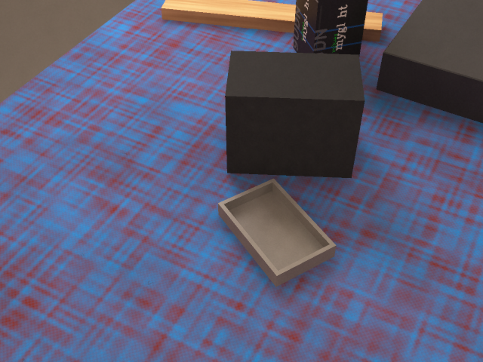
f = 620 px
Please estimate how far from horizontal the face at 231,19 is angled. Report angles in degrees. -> 90
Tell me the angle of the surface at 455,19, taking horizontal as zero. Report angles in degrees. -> 0
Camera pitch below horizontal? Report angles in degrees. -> 45
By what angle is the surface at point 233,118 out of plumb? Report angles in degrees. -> 0
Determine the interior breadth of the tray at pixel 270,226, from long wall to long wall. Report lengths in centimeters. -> 3.7
